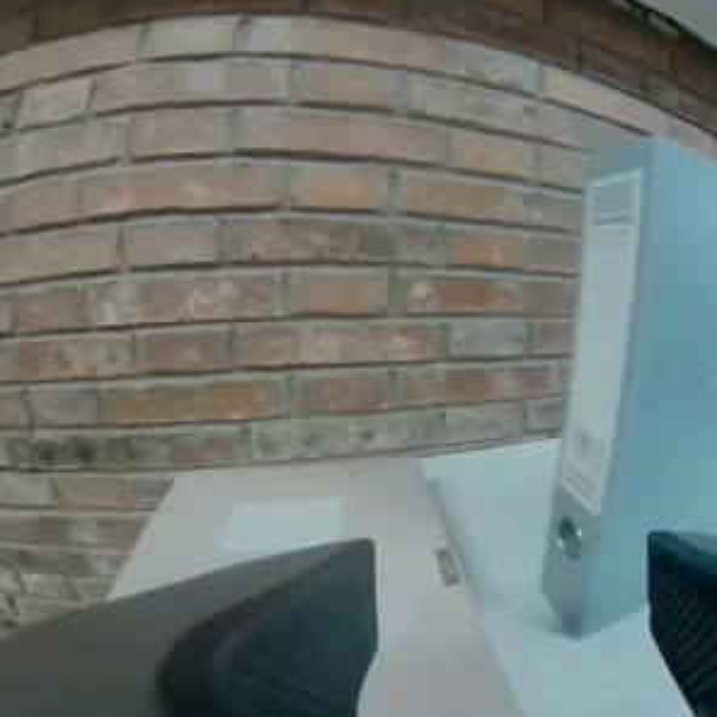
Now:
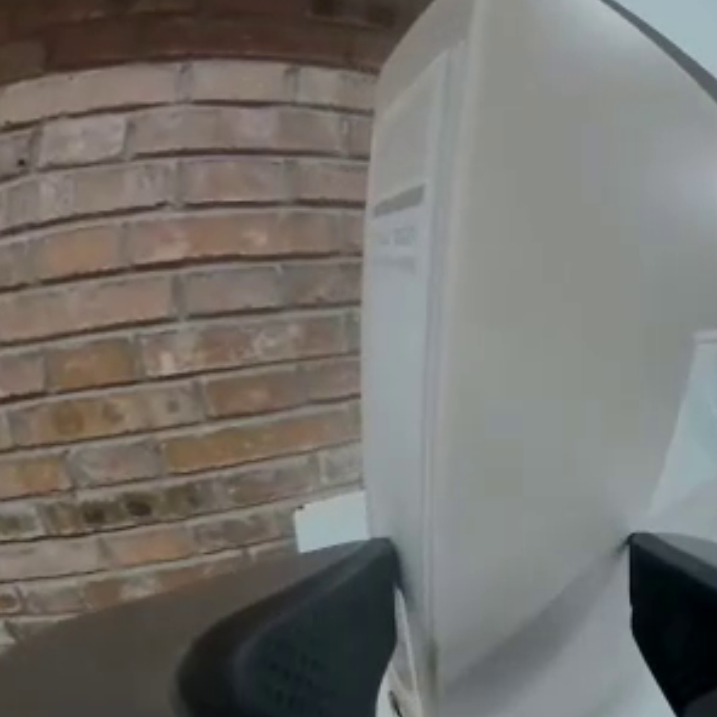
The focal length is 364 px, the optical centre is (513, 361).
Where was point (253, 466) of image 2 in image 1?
[184, 428]
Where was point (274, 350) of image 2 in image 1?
[208, 307]
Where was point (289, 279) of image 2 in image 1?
[224, 234]
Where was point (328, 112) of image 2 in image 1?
[277, 60]
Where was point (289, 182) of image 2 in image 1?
[231, 133]
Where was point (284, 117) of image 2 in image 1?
[232, 68]
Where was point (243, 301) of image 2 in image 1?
[179, 256]
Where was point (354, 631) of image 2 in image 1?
on the gripper
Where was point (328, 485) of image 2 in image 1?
[261, 461]
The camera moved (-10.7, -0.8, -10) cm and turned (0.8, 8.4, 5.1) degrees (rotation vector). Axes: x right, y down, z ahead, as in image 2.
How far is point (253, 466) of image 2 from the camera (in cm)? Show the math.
Match in image 1: (184, 428)
Lens distortion: too large to triangulate
Depth by eye ≈ 37.9 cm
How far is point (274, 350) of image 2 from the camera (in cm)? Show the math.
Match in image 1: (208, 307)
Lens distortion: too large to triangulate
Depth by eye ≈ 37.5 cm
